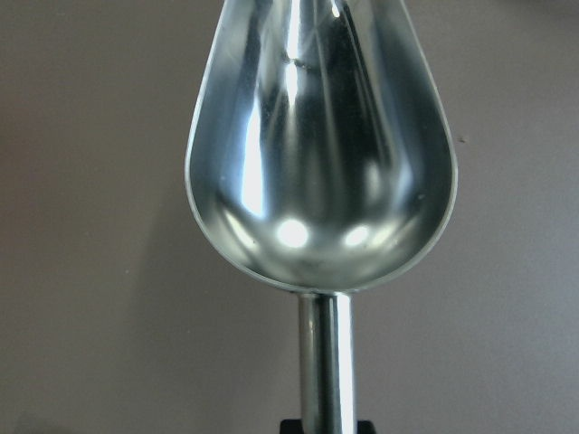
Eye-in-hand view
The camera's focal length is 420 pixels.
What distance is pixel <252, 109> from the camera at in centimetres? No need to be exact. 16 cm
Looking at this photo, what's the depth of pixel <417, 317> in centimetres? No need to be exact. 27 cm
I need to know: is pixel <558, 359> nearer the camera than pixel <330, 190> is? Reply YES or NO. NO
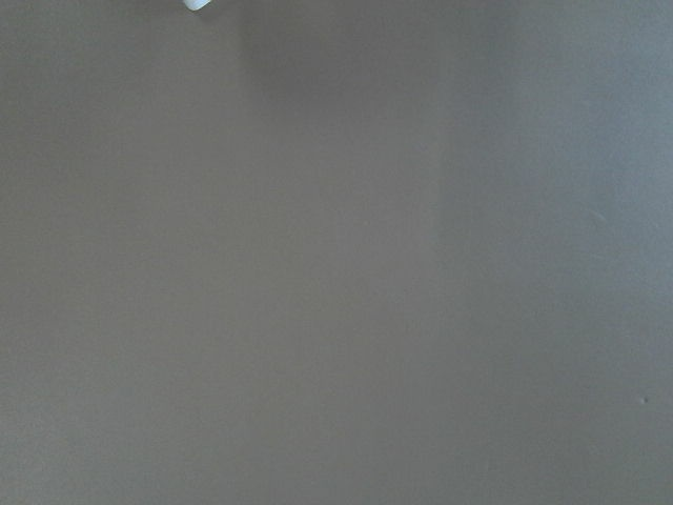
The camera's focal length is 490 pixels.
What distance is pixel <445, 429> from the camera at in centimetres? No need to be exact. 33 cm
Looking at this photo, what's the depth of pixel <543, 143> in centimetres? No need to be exact. 33 cm
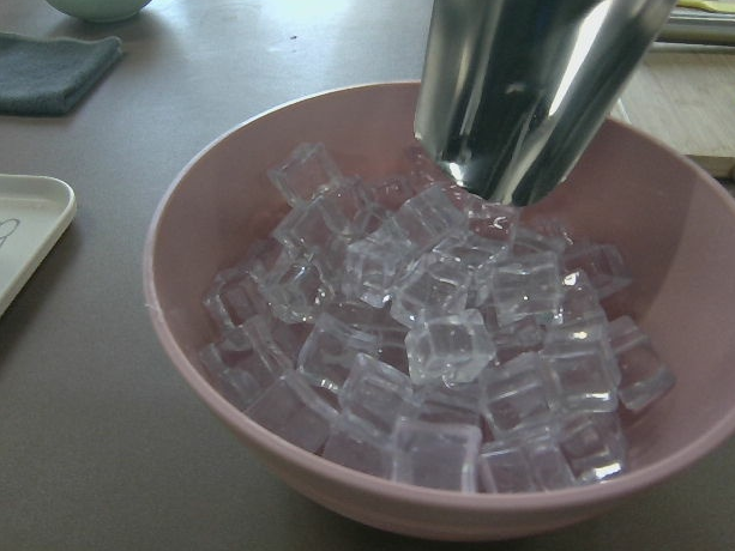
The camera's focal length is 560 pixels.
What distance is pixel <524, 220> from the camera at in centimetres? No need to be exact. 26 cm
Looking at this photo, what's the depth of pixel <64, 35> in centimetres? No need to be exact. 54 cm
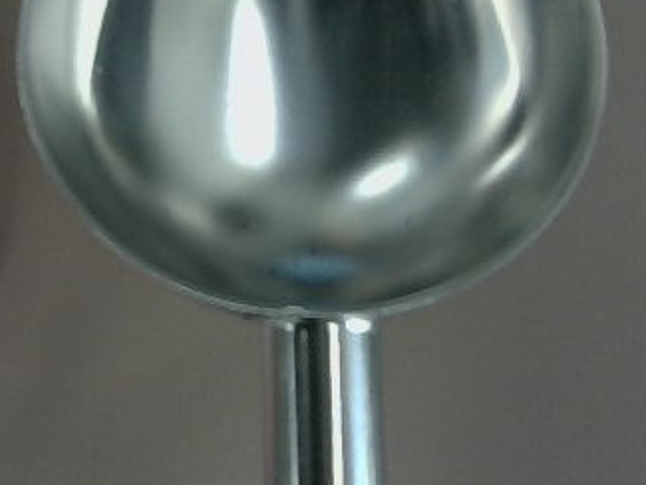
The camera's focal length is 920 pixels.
What distance is pixel <108, 28> from the camera at in centimetres? No need to be exact. 13 cm
Looking at this photo, what's the depth of pixel <376, 285> in centimetres? No need to be exact. 13 cm
